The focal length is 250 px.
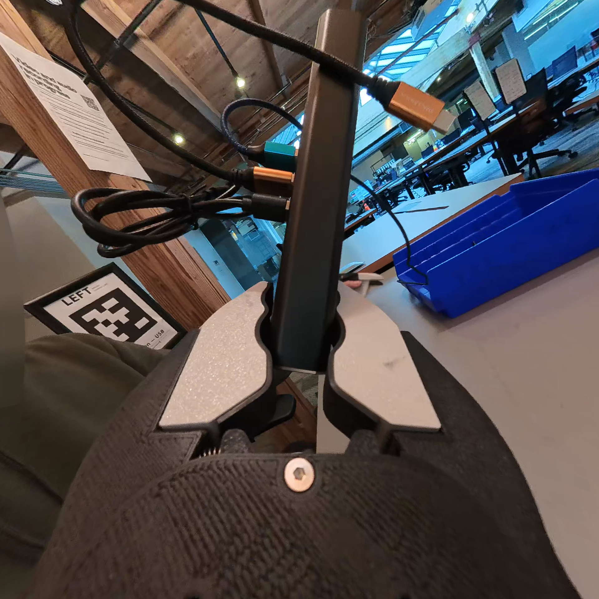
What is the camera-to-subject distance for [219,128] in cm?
412.3

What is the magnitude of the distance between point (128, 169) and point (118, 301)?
0.53 m

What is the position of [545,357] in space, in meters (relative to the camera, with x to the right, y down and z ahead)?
(0.275, 0.065, 0.281)

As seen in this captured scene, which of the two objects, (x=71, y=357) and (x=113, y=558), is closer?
(x=113, y=558)

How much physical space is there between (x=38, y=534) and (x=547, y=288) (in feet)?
2.14

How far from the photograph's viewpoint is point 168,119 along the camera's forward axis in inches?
147.14

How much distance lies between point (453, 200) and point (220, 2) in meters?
3.55

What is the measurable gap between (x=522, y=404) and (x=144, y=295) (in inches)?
35.78

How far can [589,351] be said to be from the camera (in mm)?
259

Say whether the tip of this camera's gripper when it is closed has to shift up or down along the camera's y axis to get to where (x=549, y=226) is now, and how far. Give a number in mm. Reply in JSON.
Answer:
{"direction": "up", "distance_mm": 100}

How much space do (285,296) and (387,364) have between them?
0.04 m

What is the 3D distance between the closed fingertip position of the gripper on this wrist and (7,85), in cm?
124.0

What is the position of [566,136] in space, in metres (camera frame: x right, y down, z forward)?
(3.860, -2.359, 3.630)

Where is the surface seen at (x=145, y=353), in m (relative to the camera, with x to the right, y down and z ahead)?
(-0.277, 0.097, 0.452)

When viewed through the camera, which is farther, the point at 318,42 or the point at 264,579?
the point at 318,42

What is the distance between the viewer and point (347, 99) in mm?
102

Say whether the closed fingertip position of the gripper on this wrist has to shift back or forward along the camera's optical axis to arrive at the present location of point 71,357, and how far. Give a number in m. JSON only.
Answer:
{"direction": "forward", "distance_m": 0.220}

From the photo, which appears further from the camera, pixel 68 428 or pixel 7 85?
pixel 7 85

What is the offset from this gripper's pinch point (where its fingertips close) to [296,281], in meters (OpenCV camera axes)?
(-0.001, 0.001, -0.049)

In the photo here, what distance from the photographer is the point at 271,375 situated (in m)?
0.07

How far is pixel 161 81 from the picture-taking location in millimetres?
3095

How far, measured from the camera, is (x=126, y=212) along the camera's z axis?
0.84m

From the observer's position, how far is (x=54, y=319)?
1.984ft

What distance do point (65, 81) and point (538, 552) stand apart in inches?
55.81

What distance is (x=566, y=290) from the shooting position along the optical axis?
345 millimetres

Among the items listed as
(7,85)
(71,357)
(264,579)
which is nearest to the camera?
(264,579)

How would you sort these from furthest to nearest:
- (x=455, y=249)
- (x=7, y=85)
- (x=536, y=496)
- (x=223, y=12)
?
(x=7, y=85) → (x=455, y=249) → (x=536, y=496) → (x=223, y=12)
